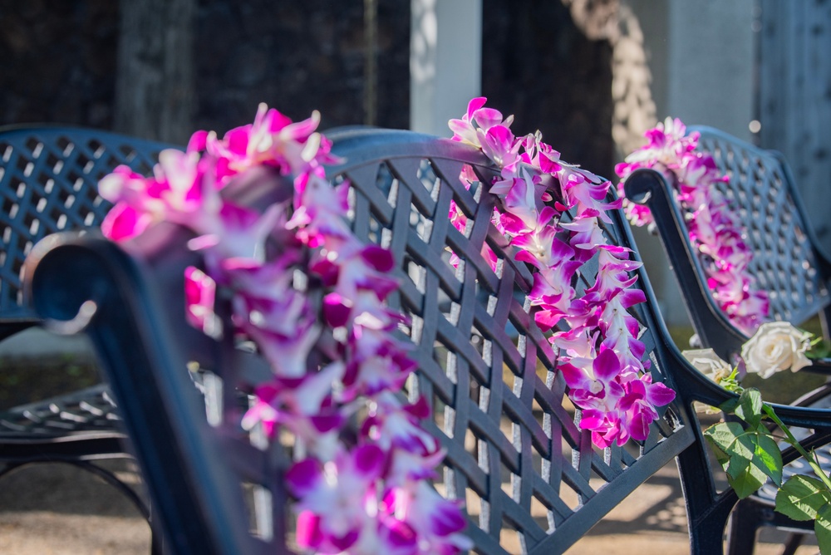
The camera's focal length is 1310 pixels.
When you look at this picture and think about how far things are from the camera, which would you say is nearer, the white rose at (776, 349) or the green leaf at (769, 458)? Format: JSON
Answer:
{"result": "green leaf"}
How far into the scene is the spot at (213, 238), counting from the camera, in m? A rough figure will do. Format: JSON
Answer:
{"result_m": 0.9}
Need the closer of the spot at (561, 308) and the spot at (223, 413) to the camera. Format: JSON
Answer:
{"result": "spot at (223, 413)"}
Distance of the white rose at (776, 349) relative to the pink and white flower garland at (556, 255), in m? A rough figure will do. Format: JSON
Answer:
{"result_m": 0.4}
please estimate depth for the pink and white flower garland at (556, 255)
Measure in m. A rough figure will do. Format: JSON
Answer:
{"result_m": 1.2}
From where this photo was taken, how far away is the spot at (575, 189), in m? A rough figure will do. Format: JSON
Answer:
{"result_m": 1.2}
Could you tell me how far apart the spot at (213, 238) and the spot at (561, 308) really are, in m? A rough figure will do. Format: JSON
Answer:
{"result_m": 0.4}
Based on this photo, what's the distance between the spot at (223, 413) and the green leaf at (769, 458), in m? A rough figure will do. Format: JSON
Answer:
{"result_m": 0.6}
